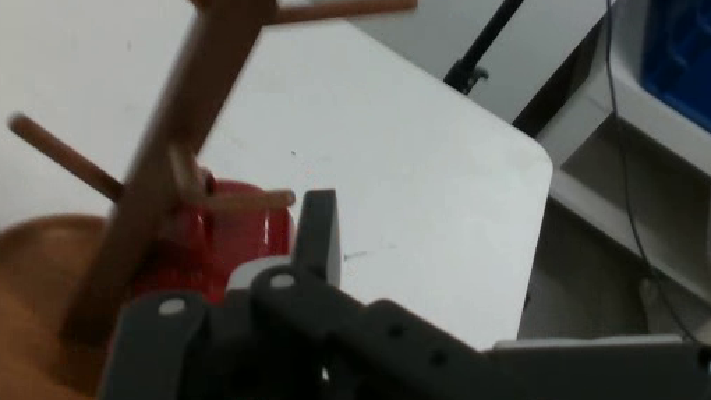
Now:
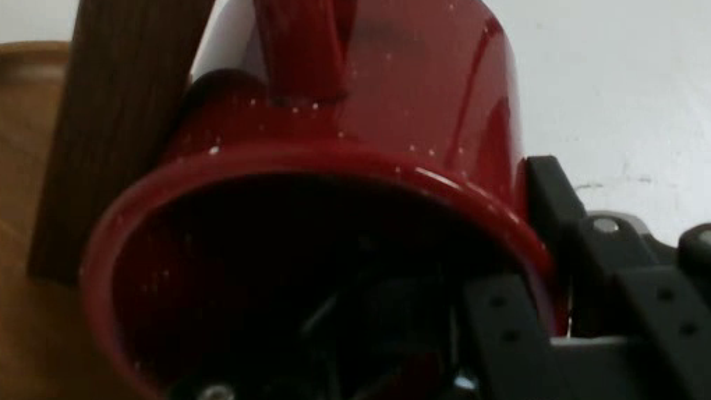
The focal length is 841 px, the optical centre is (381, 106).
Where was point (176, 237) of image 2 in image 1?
hidden
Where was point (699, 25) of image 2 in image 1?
[431, 141]
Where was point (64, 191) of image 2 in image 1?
[90, 297]
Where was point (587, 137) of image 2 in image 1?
[357, 225]
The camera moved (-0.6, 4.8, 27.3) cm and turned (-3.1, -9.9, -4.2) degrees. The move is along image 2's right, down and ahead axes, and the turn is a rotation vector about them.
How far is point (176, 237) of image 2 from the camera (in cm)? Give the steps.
Match in image 1: hidden, so can't triangulate
Estimated depth: about 18.6 cm
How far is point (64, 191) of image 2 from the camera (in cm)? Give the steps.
Match in image 1: (90, 297)
Lens distortion: small
Corrected for the turn = (90, 297) rotated by (3.1, 9.9, 4.2) degrees = (236, 227)
Shift in x = 236 - 64 = 172 px
Pixels from centre = 236 - 381 = -145 px
Depth = (focal length * move right - pixels from centre * move ahead) / shift = (841 * (-0.6) - (-145) * 27.3) / 172 = (-504.6 - (-3958.5)) / 172 = 3453.9 / 172 = 20.1 cm
